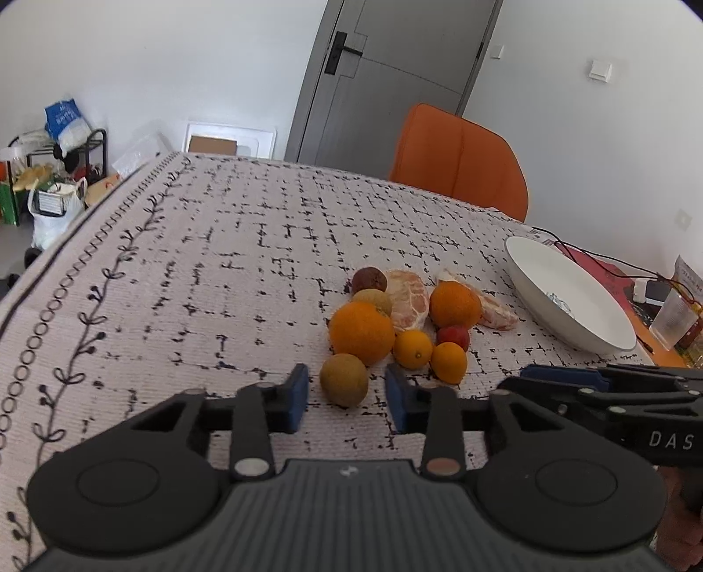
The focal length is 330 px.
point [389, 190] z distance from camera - 48.4 centimetres.
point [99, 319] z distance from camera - 15.4 centimetres.
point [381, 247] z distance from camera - 31.0 centimetres.
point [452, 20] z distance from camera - 122.1 centimetres.
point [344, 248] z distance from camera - 28.9 centimetres.
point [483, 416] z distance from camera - 9.0 centimetres.
